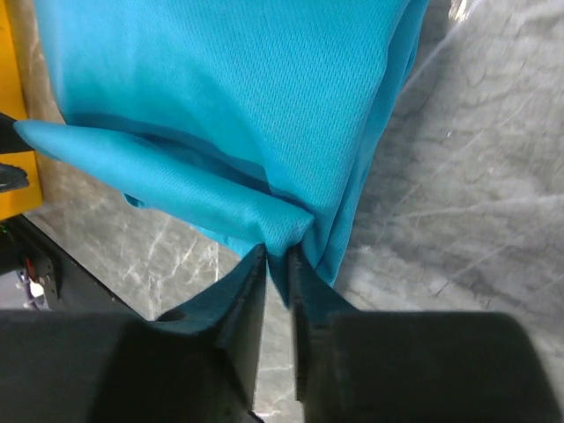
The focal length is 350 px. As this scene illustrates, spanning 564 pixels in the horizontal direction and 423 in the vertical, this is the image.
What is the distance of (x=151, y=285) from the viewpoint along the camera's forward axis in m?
0.316

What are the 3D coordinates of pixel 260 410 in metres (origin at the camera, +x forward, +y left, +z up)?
(0.279, 0.023, -0.163)

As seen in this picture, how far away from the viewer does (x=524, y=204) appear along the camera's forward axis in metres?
0.133

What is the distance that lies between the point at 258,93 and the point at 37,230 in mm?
438

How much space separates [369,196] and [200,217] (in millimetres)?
81

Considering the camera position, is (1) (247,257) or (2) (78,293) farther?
(2) (78,293)

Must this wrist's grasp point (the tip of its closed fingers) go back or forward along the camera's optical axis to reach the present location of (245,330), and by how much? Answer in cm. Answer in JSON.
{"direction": "back", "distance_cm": 6.4}

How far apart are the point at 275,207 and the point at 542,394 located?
11.7 centimetres

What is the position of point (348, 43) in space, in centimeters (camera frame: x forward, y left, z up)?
(11.2, -1.9, 5.4)

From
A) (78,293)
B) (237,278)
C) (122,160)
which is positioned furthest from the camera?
(78,293)

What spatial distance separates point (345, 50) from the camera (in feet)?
0.370

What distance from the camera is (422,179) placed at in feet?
0.499

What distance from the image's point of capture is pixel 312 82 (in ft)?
0.397

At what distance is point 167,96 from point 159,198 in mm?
50

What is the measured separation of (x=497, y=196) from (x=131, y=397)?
145 mm

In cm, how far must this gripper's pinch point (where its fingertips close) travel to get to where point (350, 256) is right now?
5.3

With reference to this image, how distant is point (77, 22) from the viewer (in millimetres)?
192

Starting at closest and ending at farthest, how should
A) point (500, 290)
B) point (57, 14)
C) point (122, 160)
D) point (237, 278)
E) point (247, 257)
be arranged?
point (237, 278) < point (247, 257) < point (500, 290) < point (122, 160) < point (57, 14)

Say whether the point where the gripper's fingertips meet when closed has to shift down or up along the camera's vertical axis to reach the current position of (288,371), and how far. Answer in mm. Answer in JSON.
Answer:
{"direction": "down", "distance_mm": 96}

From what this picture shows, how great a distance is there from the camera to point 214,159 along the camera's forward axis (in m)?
0.173

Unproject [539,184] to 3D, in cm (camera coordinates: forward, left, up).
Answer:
(12.9, -9.4, 0.9)

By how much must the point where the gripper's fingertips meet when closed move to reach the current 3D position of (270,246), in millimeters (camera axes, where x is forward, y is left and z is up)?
(-9, 2, 4)

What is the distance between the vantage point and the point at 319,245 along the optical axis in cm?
15.2

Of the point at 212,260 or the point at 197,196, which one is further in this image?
the point at 212,260

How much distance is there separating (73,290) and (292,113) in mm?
416

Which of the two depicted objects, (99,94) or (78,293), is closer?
(99,94)

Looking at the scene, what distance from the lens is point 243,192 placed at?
14.9 centimetres
